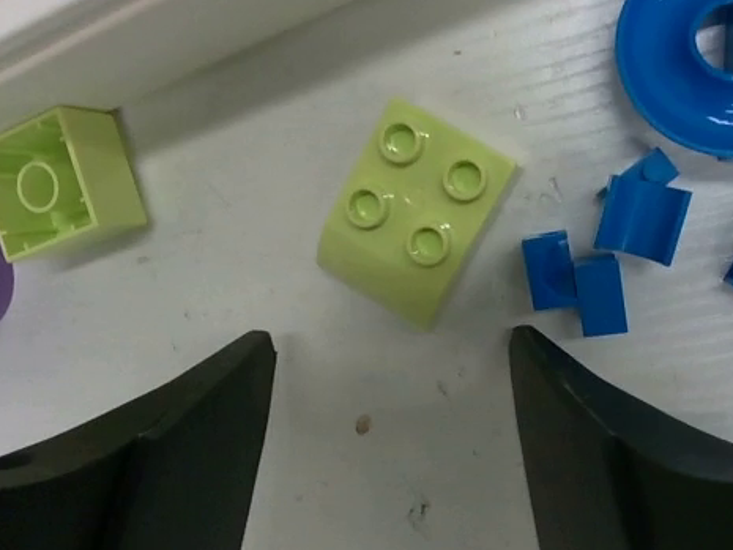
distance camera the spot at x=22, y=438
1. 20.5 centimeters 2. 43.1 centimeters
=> 1.
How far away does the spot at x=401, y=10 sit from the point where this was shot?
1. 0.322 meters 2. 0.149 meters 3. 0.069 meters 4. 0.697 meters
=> 2.
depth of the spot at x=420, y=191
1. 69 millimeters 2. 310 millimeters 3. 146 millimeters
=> 3.
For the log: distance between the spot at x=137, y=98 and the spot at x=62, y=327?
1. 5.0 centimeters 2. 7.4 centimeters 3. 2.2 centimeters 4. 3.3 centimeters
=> 2.
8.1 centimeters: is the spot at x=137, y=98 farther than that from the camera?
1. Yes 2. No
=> 1.
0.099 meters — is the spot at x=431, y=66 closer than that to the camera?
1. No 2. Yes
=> 1.
